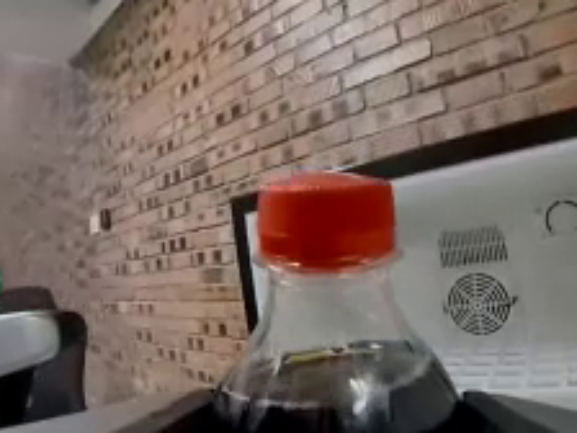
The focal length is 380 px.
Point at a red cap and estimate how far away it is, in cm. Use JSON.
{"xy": [318, 220], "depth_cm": 8.0}
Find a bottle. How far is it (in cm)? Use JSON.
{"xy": [336, 408], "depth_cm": 7.8}
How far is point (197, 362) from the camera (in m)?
1.298
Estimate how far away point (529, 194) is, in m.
0.448
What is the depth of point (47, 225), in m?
2.323
